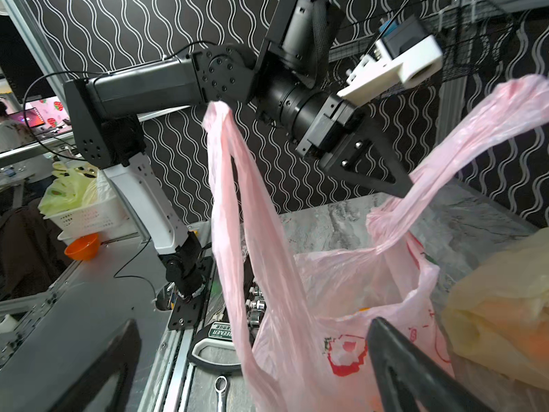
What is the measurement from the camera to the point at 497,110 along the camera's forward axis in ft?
0.558

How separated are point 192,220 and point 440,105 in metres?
0.856

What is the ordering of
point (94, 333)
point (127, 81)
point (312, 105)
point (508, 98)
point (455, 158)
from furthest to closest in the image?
1. point (94, 333)
2. point (127, 81)
3. point (312, 105)
4. point (455, 158)
5. point (508, 98)

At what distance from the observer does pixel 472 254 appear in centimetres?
50.8

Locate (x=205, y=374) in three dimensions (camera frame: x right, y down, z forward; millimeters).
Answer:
(-126, 284, 412)

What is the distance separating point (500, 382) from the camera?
0.340 meters

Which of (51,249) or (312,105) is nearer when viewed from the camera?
(312,105)

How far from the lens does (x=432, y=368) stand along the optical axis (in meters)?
0.076

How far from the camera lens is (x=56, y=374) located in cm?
46.1

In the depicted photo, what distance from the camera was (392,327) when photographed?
0.302ft

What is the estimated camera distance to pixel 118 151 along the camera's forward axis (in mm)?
355

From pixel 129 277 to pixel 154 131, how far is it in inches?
16.47

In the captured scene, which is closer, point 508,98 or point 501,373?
point 508,98

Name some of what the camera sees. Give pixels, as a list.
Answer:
- free handle [260,214]

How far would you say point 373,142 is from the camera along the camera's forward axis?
23.1 centimetres

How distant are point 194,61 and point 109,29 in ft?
1.545

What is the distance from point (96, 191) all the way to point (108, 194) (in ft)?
0.131

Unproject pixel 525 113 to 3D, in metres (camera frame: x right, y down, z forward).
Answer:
(0.161, -0.056, 0.162)
